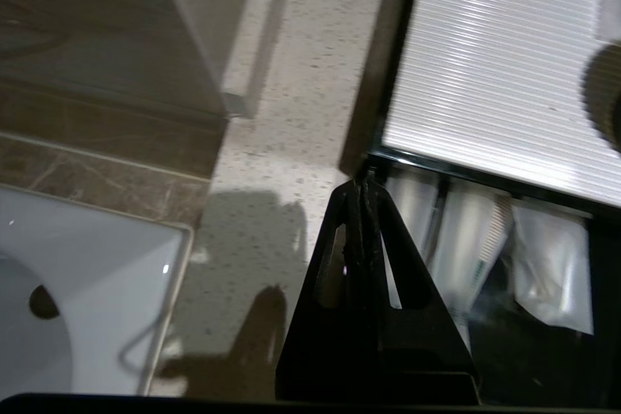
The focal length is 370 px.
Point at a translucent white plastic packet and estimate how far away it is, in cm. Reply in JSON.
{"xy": [551, 278], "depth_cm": 24.0}
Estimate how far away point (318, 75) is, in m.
0.29
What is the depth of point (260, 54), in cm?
25.8
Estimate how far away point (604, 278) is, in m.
0.26
